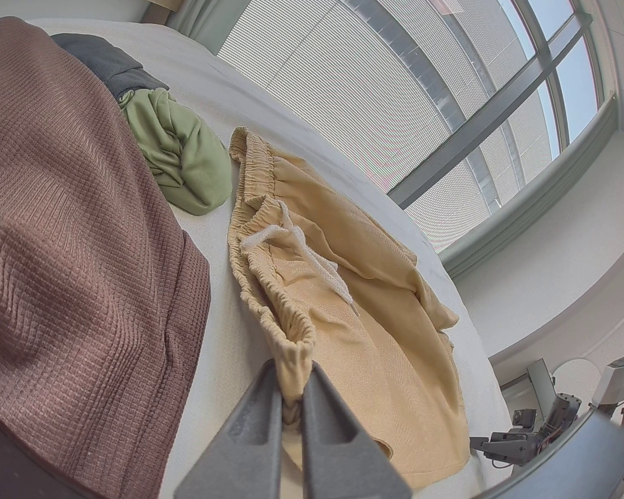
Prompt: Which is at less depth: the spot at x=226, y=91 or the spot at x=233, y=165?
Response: spot at x=233, y=165

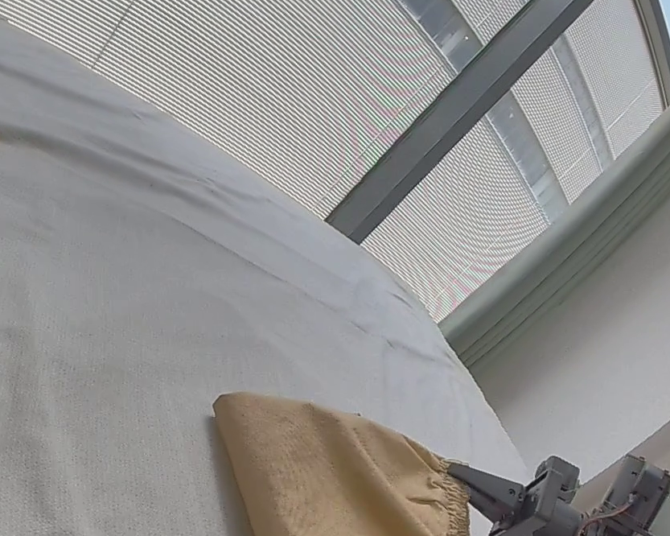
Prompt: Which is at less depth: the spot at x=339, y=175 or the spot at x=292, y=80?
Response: spot at x=292, y=80

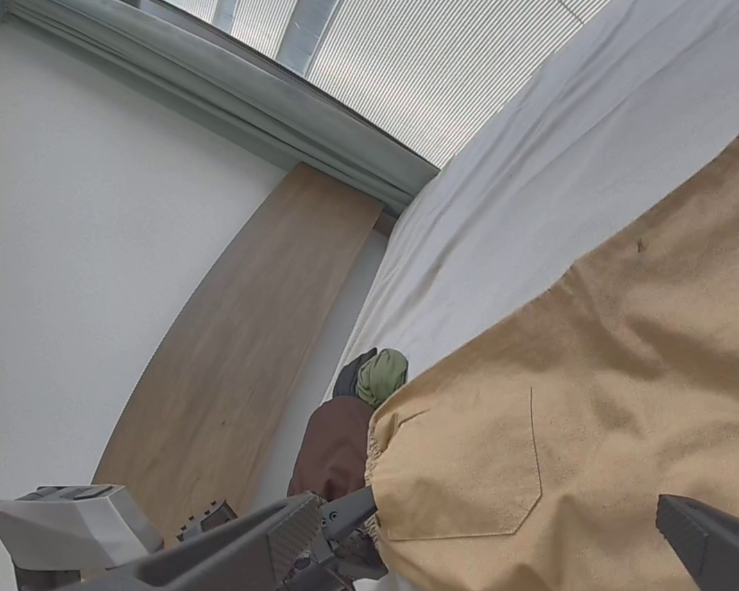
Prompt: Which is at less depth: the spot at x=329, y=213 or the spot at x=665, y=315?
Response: spot at x=665, y=315

